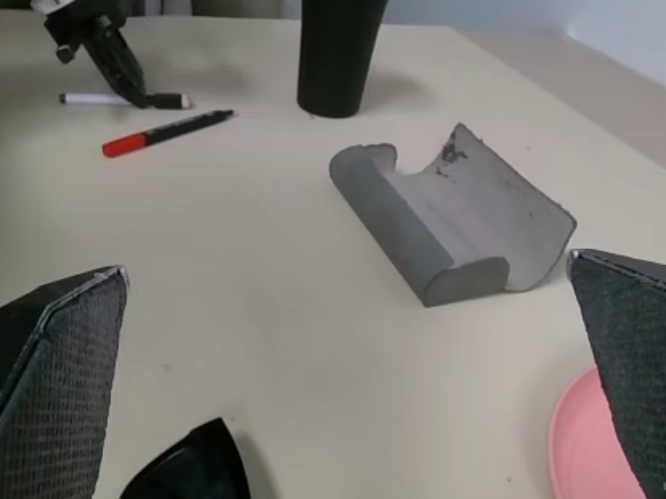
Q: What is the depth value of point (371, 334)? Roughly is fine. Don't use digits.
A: thirty-four centimetres
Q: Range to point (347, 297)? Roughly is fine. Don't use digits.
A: thirty-seven centimetres
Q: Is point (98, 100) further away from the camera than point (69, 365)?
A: yes
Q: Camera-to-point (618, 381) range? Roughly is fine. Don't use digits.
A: nine centimetres
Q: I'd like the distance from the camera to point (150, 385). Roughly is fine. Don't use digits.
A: twenty-nine centimetres
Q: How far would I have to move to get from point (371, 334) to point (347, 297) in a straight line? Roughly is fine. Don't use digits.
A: three centimetres
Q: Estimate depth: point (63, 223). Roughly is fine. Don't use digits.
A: thirty-nine centimetres
